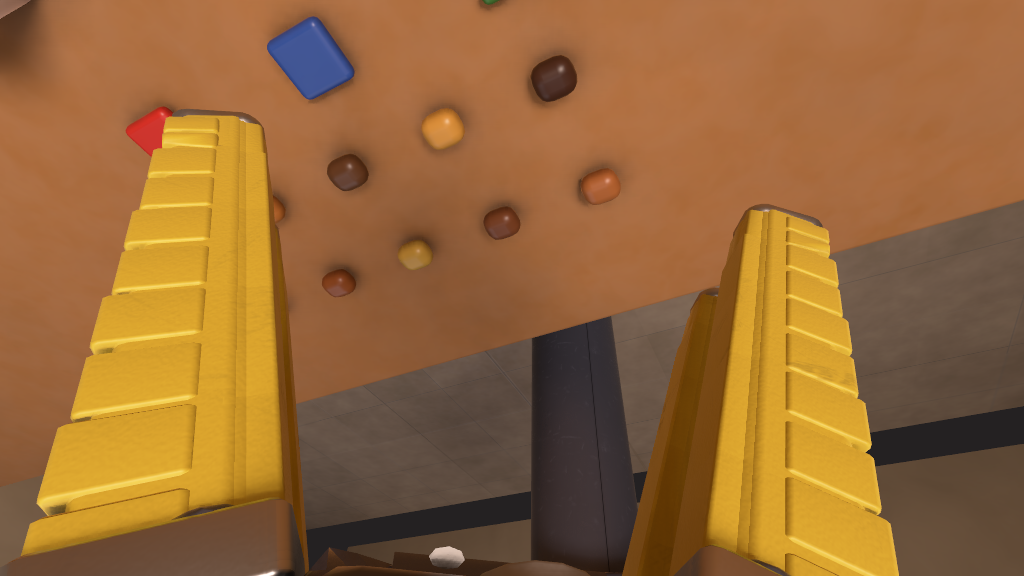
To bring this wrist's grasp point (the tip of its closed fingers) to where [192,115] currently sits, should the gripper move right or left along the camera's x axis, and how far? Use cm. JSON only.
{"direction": "left", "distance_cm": 7.0}

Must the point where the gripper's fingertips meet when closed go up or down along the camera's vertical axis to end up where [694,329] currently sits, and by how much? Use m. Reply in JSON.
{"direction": "down", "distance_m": 0.028}

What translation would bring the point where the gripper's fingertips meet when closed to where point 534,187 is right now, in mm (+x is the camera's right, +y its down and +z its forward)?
(26, -87, 387)

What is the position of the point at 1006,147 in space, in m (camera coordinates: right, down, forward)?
(0.463, -0.132, 0.485)

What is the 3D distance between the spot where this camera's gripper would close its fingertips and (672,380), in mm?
62

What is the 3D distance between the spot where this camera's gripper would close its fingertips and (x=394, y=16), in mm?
353

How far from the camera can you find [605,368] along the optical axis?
32.67 inches

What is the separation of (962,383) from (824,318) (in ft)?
8.818

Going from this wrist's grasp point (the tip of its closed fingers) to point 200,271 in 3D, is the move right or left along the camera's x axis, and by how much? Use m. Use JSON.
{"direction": "left", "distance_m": 0.047}

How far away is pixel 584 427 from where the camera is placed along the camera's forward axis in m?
0.742

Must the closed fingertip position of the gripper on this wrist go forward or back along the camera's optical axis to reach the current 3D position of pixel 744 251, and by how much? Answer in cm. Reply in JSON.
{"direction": "back", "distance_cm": 2.8}

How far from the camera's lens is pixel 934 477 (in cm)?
248.4

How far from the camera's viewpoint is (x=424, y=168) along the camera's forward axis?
0.521 m

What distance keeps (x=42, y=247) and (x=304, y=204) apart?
0.341 meters

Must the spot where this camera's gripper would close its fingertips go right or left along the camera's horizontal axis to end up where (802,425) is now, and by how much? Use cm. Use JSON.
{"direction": "right", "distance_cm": 4.7}

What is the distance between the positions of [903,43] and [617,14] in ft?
0.774

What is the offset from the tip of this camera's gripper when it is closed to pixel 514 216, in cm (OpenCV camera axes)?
(0.5, -5.7, 39.3)

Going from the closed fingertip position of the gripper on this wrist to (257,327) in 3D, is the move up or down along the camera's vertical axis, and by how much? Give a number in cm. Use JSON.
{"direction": "down", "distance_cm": 2.3}

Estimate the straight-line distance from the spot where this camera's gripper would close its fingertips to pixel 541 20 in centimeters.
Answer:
33.8

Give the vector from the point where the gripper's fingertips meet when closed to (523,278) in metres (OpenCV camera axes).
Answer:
(0.016, 0.005, 0.481)
